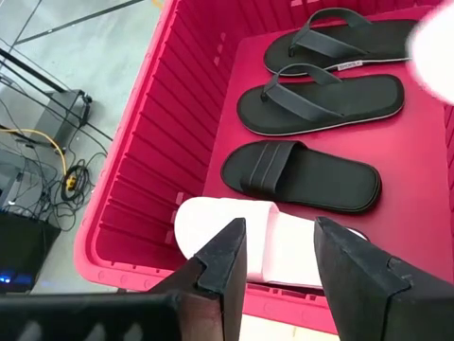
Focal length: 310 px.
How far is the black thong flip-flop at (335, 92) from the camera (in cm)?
54.7
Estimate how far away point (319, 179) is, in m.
0.466
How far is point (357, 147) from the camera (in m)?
0.489
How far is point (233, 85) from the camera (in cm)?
65.1
